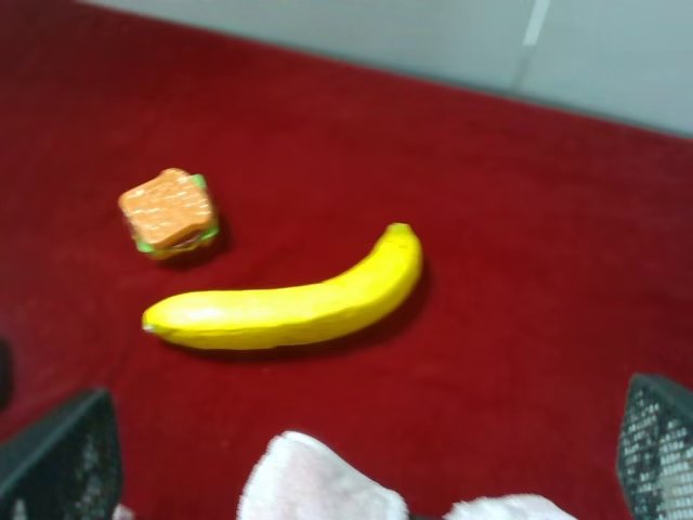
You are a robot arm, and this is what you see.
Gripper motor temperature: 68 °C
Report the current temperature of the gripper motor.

The gripper motor is at 68 °C.

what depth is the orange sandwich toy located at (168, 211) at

Approximately 44.7 centimeters.

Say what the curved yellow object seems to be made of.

It seems to be made of smooth plastic or foam.

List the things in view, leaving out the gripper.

toy sandwich, yellow banana, white fuzzy items

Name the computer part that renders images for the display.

the graphics card (GPU)

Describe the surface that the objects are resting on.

They are resting on a flat, dark red surface.

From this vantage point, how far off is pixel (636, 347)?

Depth: 44.6 centimeters.

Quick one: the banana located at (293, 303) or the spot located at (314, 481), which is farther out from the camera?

It's the banana.

